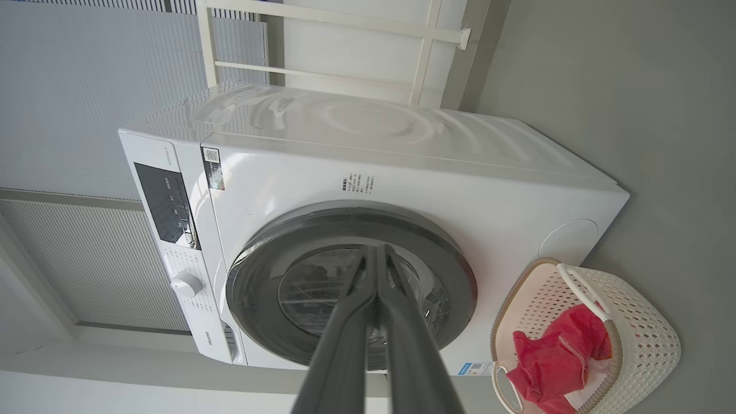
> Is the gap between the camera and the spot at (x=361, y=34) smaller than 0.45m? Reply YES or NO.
NO
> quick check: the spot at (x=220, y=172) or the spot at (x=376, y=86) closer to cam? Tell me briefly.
The spot at (x=220, y=172), it seems.
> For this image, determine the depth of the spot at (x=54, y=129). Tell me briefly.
I'd estimate 1.186m.
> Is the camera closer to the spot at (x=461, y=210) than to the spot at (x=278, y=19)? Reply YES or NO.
YES
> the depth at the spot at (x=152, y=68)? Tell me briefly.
Depth: 1.092m.
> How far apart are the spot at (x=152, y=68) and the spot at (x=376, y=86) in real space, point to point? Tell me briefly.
Roughly 0.899m.
